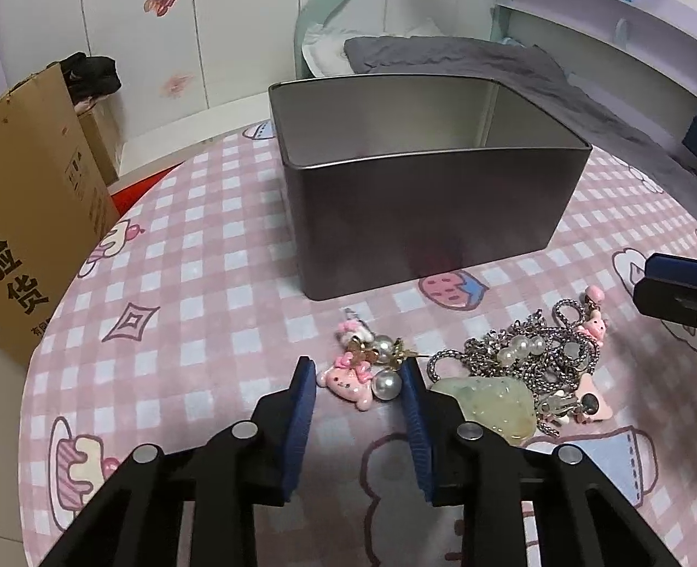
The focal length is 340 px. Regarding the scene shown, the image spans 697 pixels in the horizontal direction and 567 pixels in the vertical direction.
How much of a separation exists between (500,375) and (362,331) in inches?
2.32

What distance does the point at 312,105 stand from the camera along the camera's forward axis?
0.166m

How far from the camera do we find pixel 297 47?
1.076 meters

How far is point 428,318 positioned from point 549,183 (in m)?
0.083

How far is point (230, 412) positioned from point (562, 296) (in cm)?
16.3

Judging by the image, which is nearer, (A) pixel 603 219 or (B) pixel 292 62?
(A) pixel 603 219

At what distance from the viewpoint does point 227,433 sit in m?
0.076

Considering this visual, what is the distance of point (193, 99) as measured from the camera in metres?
1.042

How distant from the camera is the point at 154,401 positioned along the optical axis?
11.6 cm

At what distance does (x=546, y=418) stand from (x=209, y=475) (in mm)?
120

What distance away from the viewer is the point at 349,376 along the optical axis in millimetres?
123

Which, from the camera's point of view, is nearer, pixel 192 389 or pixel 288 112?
pixel 192 389

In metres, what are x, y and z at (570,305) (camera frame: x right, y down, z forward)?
(0.112, 0.011, 0.144)

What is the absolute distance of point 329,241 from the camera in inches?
4.86

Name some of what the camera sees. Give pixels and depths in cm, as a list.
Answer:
- pink checked tablecloth (192, 286): 15.3 cm
- grey metal box (428, 220): 12.8 cm
- pale green pendant (488, 409): 10.7 cm

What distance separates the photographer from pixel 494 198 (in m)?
0.128

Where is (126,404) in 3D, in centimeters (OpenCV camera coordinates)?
(-9.4, 5.0, 11.3)
